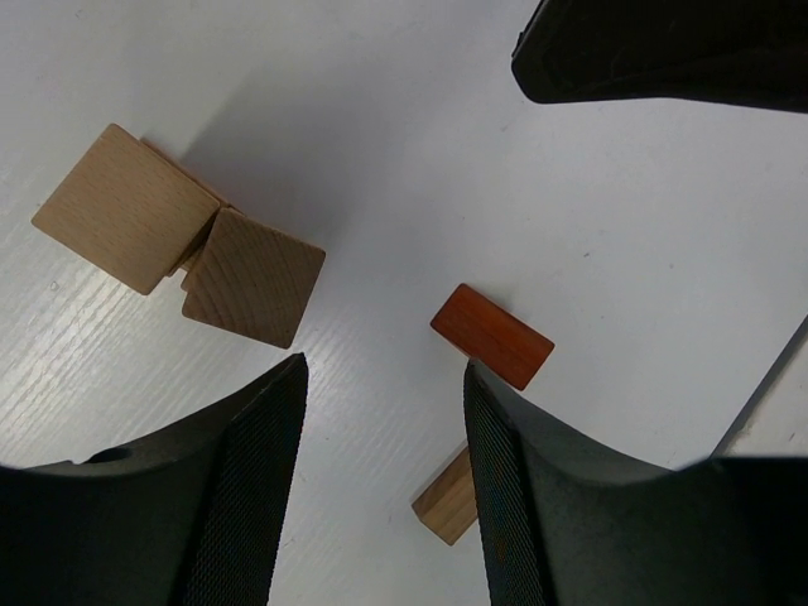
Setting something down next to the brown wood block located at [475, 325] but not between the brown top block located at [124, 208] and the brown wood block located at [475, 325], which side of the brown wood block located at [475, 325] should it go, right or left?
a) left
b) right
b
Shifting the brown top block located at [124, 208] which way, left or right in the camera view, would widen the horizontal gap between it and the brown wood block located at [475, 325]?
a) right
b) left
b
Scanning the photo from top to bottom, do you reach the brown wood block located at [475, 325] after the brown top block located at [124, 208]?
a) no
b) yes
b
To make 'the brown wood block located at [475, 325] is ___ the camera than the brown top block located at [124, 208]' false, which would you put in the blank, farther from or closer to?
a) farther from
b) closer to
b
